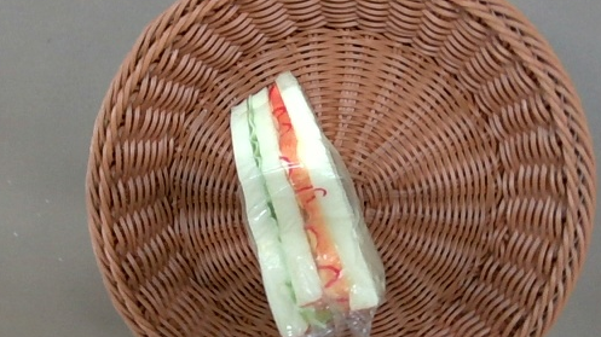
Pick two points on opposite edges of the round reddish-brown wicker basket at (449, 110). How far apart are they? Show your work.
Real size ≈ 28.7 cm
Edges: (87, 189), (594, 189)
Size in the image = 594 - 87 = 507 px
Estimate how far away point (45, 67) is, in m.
0.312
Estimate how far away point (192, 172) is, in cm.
31.0
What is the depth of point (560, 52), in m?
0.300
